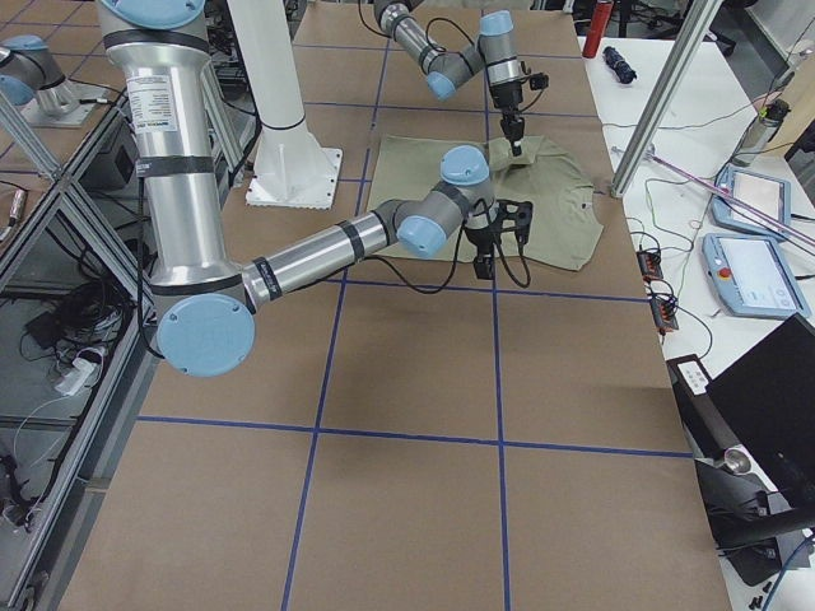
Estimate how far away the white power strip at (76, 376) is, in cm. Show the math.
Actual size ≈ 15.7 cm
Edge pixels: (64, 392), (87, 360)
Apparent size = sqrt((87 - 64)^2 + (392 - 360)^2) = 39 px
Focal length ≈ 470 px
Distance = focal length * actual size / apparent size = 470 * 15.7 / 39 = 189.2 cm
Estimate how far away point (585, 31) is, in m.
2.025
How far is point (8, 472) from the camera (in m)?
1.667
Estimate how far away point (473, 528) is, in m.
0.912
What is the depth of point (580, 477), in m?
0.966
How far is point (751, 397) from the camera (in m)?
0.900
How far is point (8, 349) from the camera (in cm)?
195.9
